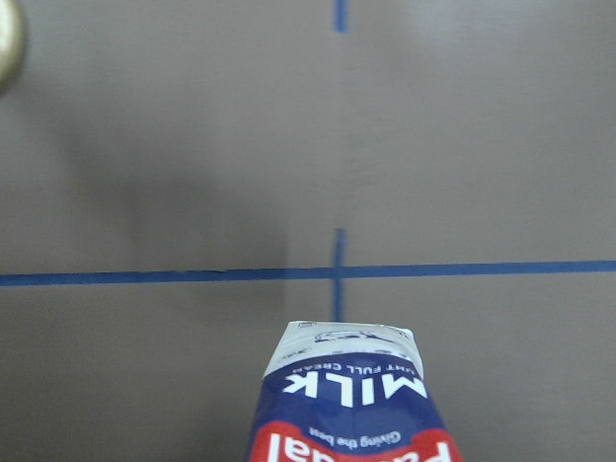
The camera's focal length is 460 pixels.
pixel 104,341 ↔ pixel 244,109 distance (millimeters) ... 232
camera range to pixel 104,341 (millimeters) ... 392
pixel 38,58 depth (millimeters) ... 392
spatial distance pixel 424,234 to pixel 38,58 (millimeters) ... 363
